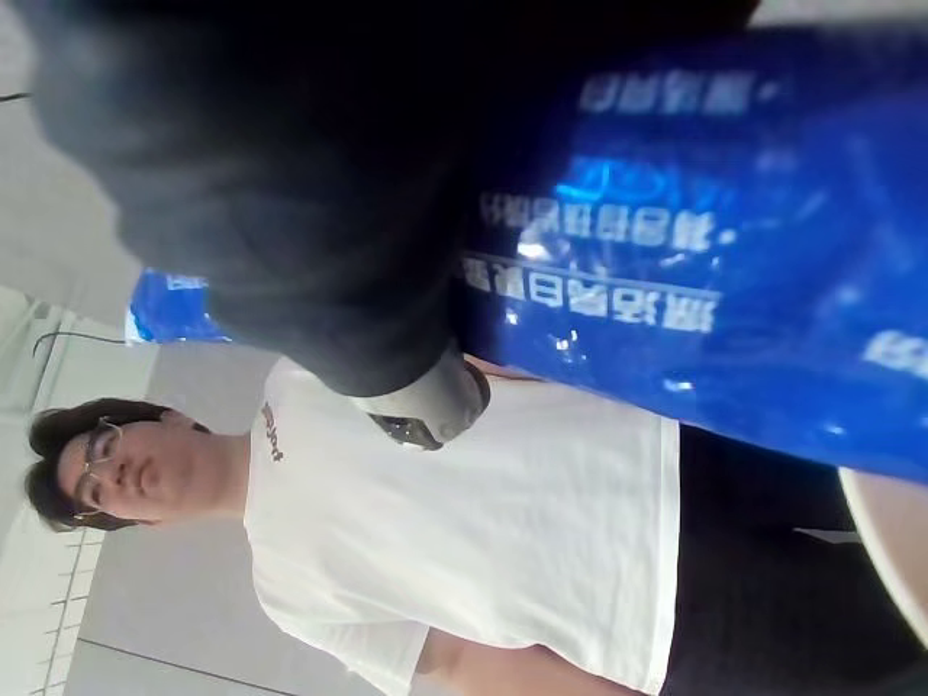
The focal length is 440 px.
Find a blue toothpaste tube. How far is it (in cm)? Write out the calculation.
Location: (696, 276)
Edges: (689, 45), (689, 422)
Span in the image = 422 - 45 = 377 px
Real span ≈ 5.5 cm
Depth = focal length * real span / span in the image = 440 * 5.5 / 377 = 6.4 cm
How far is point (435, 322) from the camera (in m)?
0.086
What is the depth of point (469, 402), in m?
0.110
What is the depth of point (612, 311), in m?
0.071
